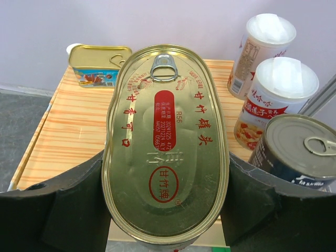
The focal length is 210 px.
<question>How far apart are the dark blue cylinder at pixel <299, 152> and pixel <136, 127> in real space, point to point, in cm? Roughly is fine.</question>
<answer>15</answer>
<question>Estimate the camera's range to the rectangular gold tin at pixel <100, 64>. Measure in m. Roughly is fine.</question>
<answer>0.33</answer>
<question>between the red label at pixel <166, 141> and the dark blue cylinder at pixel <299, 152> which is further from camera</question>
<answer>dark blue cylinder</answer>
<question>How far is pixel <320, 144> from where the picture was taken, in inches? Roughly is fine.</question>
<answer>7</answer>
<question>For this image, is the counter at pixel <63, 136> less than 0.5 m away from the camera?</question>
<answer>yes</answer>
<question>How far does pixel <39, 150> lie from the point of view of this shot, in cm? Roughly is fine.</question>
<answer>29</answer>
